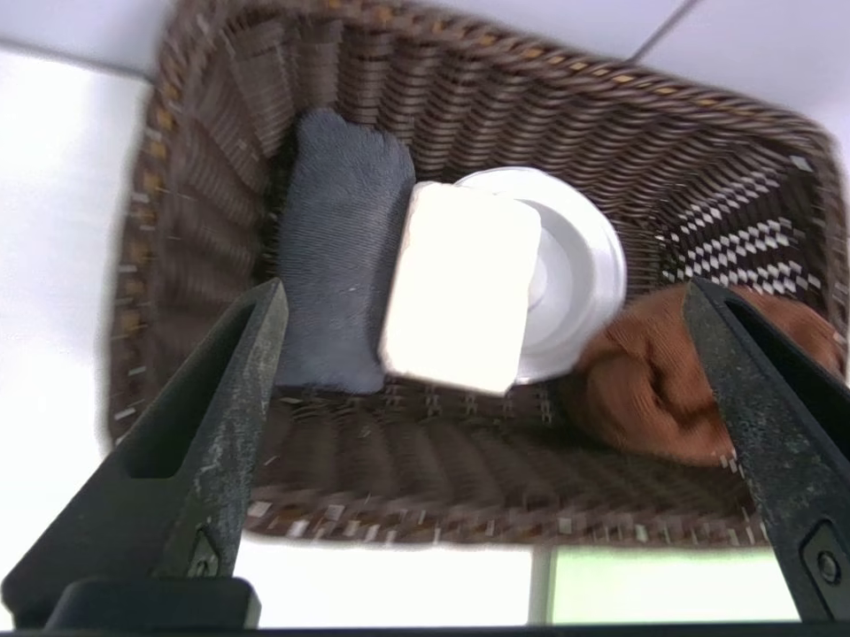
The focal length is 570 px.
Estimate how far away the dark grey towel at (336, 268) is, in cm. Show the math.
True size ≈ 12.3 cm
Opposite edges: (318, 387), (359, 125)
Size in pixels = √((359 − 318)² + (387 − 125)²) = 265 px
Distance = focal length × true size / size in pixels = 570 × 12.3 / 265 = 26.5 cm
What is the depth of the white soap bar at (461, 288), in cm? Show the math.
True size ≈ 9.4 cm
Opposite edges: (443, 384), (481, 191)
Size in pixels = √((481 − 443)² + (384 − 191)²) = 197 px
Distance = focal length × true size / size in pixels = 570 × 9.4 / 197 = 27.2 cm
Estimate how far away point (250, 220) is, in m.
0.28
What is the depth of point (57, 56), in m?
0.30
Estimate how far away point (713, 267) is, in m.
0.31
